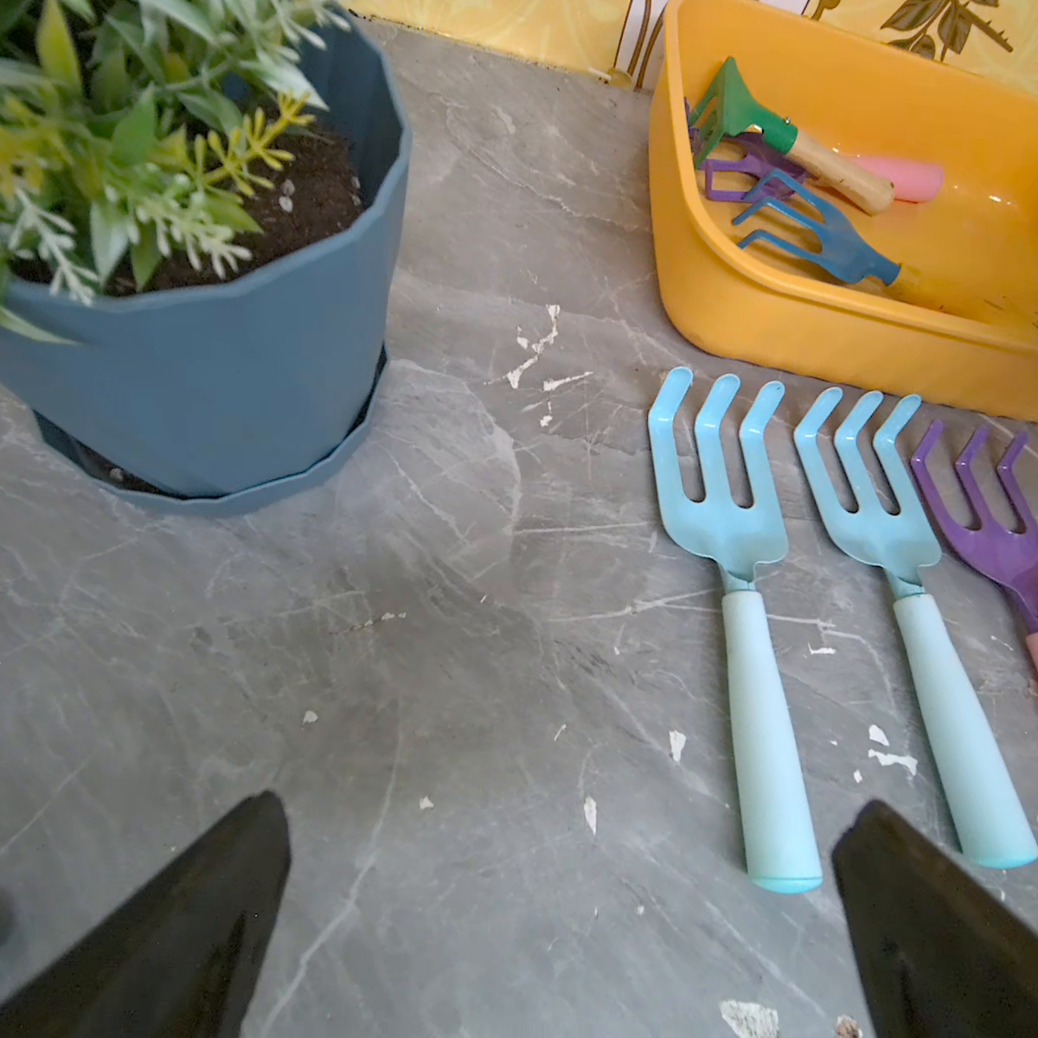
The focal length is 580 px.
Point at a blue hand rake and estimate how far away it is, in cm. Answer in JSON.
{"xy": [734, 535], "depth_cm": 27.4}
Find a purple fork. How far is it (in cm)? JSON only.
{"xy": [1011, 556], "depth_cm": 30.8}
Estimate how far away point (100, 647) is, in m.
0.199
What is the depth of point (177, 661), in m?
0.203
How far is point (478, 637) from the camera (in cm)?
23.2
